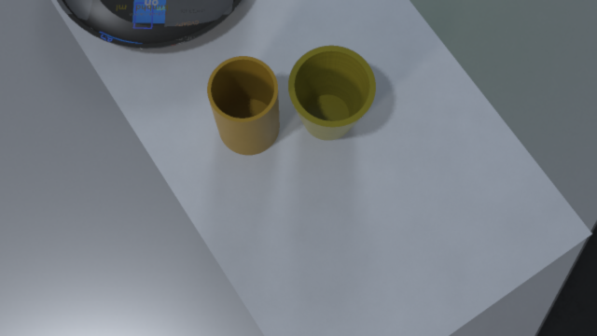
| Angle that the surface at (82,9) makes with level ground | 35° |
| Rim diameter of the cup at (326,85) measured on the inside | 54 mm |
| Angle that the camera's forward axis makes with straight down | 16° |
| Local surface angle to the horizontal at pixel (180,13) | 0° |
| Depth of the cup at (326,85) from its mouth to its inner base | 59 mm |
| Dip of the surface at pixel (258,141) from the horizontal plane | 90° |
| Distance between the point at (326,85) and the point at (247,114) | 67 mm |
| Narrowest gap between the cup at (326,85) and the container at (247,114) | 7 mm |
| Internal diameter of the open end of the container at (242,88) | 44 mm |
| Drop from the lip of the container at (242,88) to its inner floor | 75 mm |
